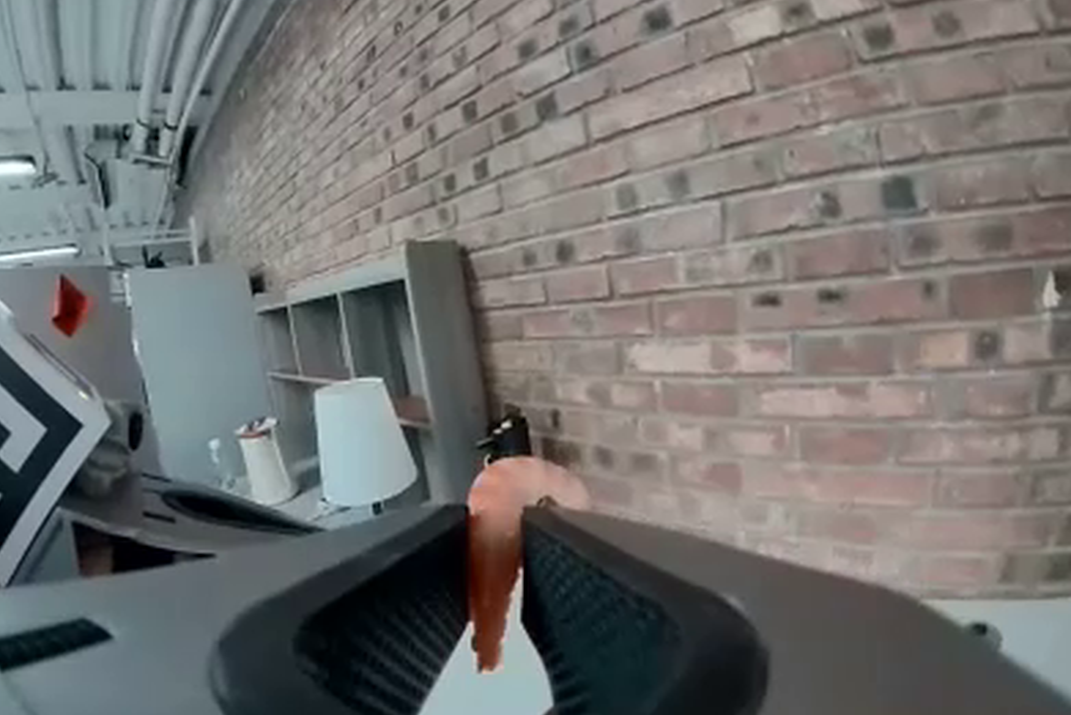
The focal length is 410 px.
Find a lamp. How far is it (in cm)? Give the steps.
Location: (362, 450)
Edges: (318, 451), (403, 440)
Size in pixels = √((403 − 318)² + (451 − 440)²) = 86 px
Actual size ≈ 13.3 cm
Depth = focal length × actual size / size in pixels = 410 × 13.3 / 86 = 63.4 cm
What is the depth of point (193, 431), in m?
1.375
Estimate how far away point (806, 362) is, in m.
0.430
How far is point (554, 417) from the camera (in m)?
0.707
